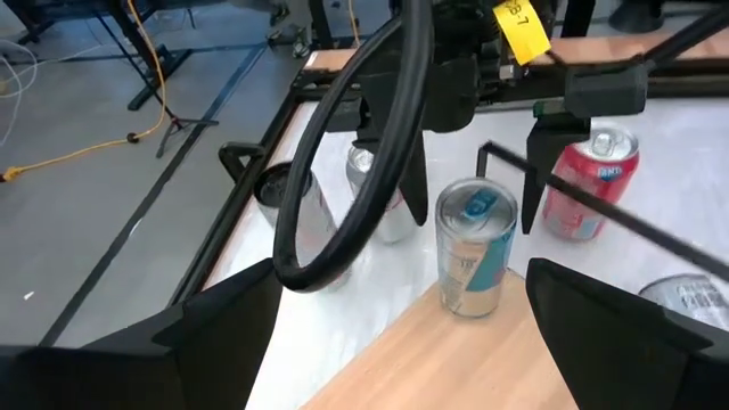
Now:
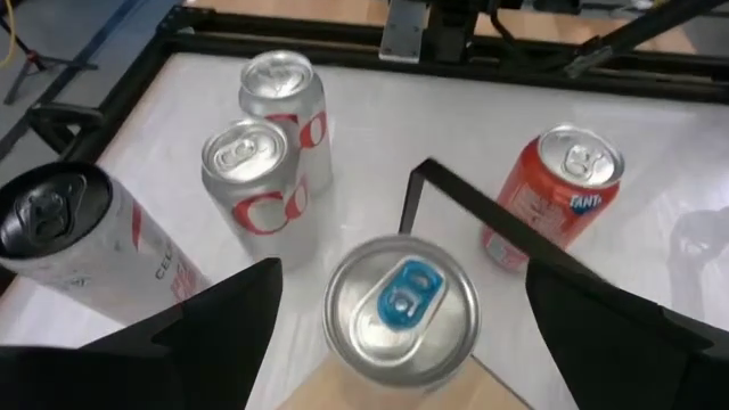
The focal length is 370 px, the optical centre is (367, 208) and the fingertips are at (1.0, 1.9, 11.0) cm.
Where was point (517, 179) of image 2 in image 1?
[561, 163]
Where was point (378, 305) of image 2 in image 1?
[464, 208]
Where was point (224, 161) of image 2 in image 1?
[361, 160]
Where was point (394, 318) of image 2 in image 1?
[472, 212]
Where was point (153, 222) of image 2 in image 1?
[324, 200]
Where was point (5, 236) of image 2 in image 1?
[261, 196]
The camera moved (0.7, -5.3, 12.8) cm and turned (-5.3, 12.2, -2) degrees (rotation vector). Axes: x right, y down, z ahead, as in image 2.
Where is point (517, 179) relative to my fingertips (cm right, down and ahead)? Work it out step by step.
In image 1: (561, 163)
Lens distortion: small
Corrected for the turn = (561, 163) rotated by (5.3, -12.2, 2) degrees = (473, 138)
Disparity in x = 473 − 517 = -44 px
Pixels from centre = 473 − 367 = 106 px
Depth = (focal length × move right − pixels from centre × move ahead) / disparity = (370 × 0.7 − 106 × 12.8) / (-44) = (259 − 1356.8) / (-44) = -1097.8 / (-44) = 24.9 cm
Right of the camera = (x − centre x) × depth / focal length = (517 − 367) × 24.9 / 370 = 10.1 cm
Down from the camera = (y − centre y) × depth / focal length = (179 − 208) × 24.9 / 370 = -2.0 cm
From the fingertips = (right, down, depth) − fingertips = (10.1, -2.0, 24.9) − (1.0, 1.9, 11.0) = (9.1, -3.9, 13.9) cm
If I closed now, would that point be between the fingertips? no
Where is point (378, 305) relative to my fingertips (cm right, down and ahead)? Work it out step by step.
In image 1: (464, 208)
Lens distortion: small
Corrected for the turn = (464, 208) rotated by (5.3, -12.2, 2) degrees = (384, 176)
Disparity in y = 176 − 305 = -129 px
Pixels from centre = 176 − 208 = -32 px
Depth = (focal length × move down − pixels from centre × move ahead) / disparity = (370 × (-5.3) − (-32) × 12.8) / (-129) = (-1961 − (-409.6)) / (-129) = -1551.4 / (-129) = 12.0 cm
Right of the camera = (x − centre x) × depth / focal length = (378 − 367) × 12.0 / 370 = 0.4 cm
Down from the camera = (y − centre y) × depth / focal length = (305 − 208) × 12.0 / 370 = 3.1 cm
From the fingertips = (right, down, depth) − fingertips = (0.4, 3.1, 12.0) − (1.0, 1.9, 11.0) = (-0.6, 1.2, 1.0) cm
If I closed now, would that point be between the fingertips? maybe
